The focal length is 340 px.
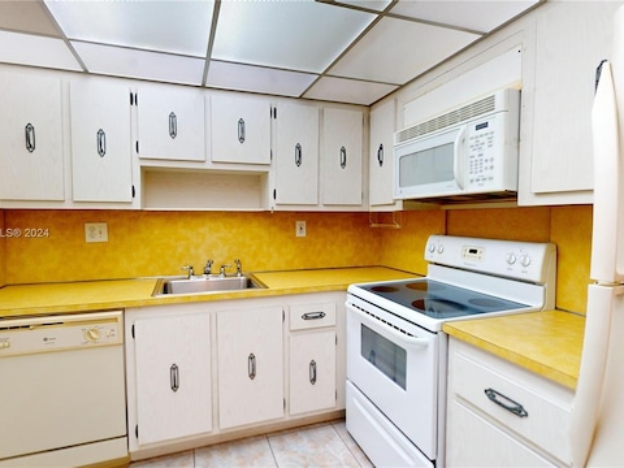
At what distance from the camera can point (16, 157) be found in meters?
1.71

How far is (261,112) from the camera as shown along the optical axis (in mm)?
2133

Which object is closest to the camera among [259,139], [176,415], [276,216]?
[176,415]

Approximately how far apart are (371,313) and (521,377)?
73cm

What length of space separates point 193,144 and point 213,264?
2.74 feet

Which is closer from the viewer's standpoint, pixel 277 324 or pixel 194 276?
pixel 277 324

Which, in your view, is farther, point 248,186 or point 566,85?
point 248,186

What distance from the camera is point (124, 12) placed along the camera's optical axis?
1.29 meters

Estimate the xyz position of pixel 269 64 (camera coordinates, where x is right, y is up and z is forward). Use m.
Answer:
(-0.22, 0.87, 1.75)

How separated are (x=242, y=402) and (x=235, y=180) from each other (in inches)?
55.8

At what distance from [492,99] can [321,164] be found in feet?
3.64

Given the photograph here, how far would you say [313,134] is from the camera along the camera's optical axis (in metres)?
2.27

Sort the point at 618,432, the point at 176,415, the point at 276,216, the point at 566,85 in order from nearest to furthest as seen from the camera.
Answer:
1. the point at 618,432
2. the point at 566,85
3. the point at 176,415
4. the point at 276,216

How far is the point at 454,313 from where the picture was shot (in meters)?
1.48

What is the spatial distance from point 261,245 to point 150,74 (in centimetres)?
126

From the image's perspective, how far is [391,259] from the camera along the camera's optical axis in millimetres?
2707

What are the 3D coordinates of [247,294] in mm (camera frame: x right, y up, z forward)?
(-358, -332, 1879)

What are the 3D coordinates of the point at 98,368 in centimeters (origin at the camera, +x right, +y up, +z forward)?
(-105, -66, 165)

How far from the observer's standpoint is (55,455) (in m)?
1.61

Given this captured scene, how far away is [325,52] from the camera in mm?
1646

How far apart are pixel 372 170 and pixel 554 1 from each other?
126cm

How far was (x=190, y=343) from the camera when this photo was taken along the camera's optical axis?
5.91ft

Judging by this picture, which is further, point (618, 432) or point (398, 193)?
point (398, 193)
